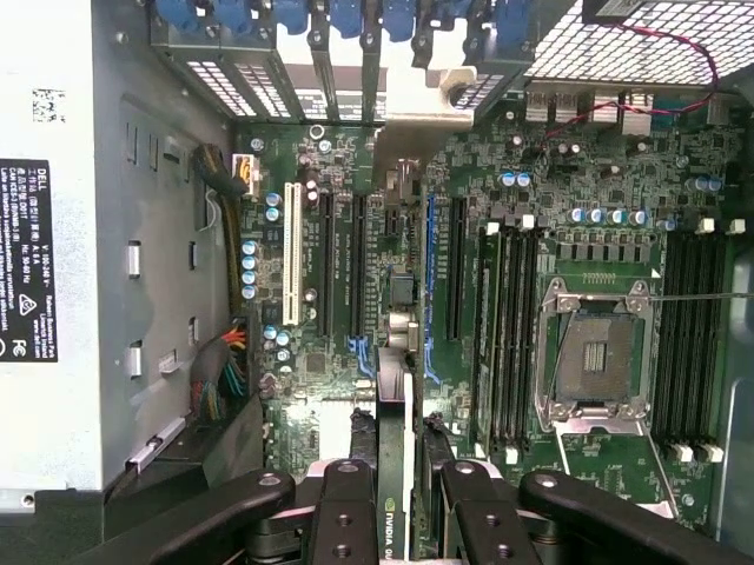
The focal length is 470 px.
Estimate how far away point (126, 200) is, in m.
0.166
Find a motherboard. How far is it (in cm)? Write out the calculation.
Position in the image: (530, 273)
Endpoints: (243, 290), (725, 320)
Apparent size = √((725 - 243)² + (320 - 290)²) = 483 px
True size ≈ 31.5 cm
Distance = focal length · true size / apparent size = 470 · 31.5 / 483 = 30.7 cm
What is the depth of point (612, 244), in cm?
29.8
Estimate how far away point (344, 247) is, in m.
0.293
